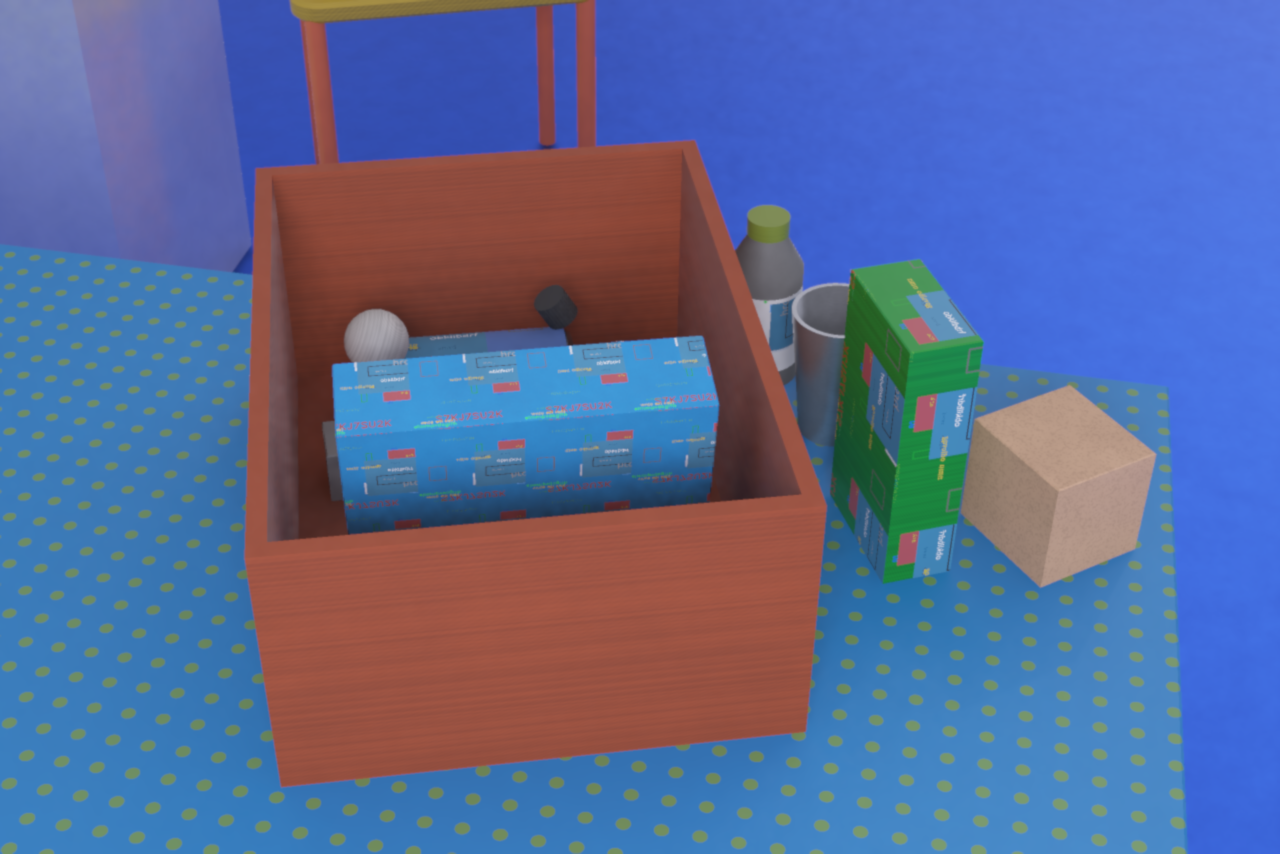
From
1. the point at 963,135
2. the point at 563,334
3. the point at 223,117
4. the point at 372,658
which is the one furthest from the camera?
the point at 963,135

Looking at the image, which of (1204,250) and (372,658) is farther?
(1204,250)

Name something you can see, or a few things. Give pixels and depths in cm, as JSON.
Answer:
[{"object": "cap", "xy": [555, 307], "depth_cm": 126.0}]

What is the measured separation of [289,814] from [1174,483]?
1693 mm

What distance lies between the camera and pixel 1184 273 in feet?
9.378

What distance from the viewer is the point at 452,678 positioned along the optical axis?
3.293 ft

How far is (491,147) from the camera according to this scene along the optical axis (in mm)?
3155

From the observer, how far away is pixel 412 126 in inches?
126.46

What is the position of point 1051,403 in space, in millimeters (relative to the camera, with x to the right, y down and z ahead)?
(265, -15, 1195)

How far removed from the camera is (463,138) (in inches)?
125.18

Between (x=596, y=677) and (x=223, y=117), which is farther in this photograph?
(x=223, y=117)

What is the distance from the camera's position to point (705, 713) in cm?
105.0

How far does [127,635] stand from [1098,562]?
0.611 metres

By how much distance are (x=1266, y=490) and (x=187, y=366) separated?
158.8 centimetres

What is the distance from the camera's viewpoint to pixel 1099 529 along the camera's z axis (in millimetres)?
1169

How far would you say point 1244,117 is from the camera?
10.721 ft

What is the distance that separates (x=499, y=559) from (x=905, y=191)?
7.223 ft

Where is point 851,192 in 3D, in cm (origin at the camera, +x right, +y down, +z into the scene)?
(34.8, -38.6, 304.6)
